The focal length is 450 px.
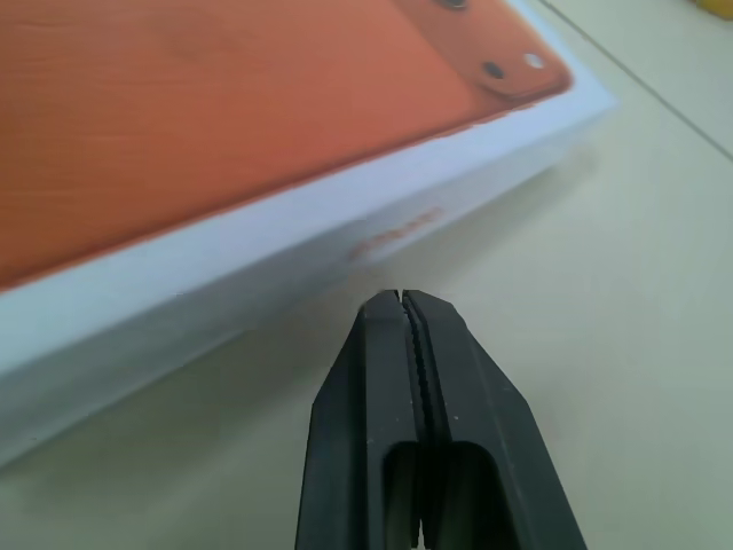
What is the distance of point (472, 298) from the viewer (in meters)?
0.13

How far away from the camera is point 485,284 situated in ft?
0.44

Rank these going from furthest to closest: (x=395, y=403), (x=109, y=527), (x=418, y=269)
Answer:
(x=418, y=269), (x=109, y=527), (x=395, y=403)

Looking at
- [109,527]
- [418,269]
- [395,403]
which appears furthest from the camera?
[418,269]

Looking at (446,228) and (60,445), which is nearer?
(60,445)

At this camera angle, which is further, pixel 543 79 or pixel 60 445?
pixel 543 79

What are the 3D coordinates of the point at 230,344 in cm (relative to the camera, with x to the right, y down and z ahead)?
(-2.9, 1.6, 10.2)

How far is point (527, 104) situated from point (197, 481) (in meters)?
0.13

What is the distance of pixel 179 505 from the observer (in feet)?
0.29

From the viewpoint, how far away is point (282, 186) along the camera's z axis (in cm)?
9.0

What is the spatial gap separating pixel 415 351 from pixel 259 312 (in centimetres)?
4.1

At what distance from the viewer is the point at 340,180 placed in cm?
9.3

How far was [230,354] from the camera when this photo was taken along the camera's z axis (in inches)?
3.98

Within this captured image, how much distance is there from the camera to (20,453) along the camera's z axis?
0.09 metres

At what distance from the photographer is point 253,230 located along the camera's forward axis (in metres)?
0.08

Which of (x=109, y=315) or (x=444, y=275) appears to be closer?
(x=109, y=315)

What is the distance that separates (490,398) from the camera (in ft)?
0.21

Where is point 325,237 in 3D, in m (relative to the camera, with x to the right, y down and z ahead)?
(-0.007, -0.007, 0.089)

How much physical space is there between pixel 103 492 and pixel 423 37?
0.14 meters

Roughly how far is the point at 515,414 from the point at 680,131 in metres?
0.21

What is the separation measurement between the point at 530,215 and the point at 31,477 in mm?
150

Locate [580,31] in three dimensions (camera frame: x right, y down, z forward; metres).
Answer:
(0.113, -0.125, 0.230)
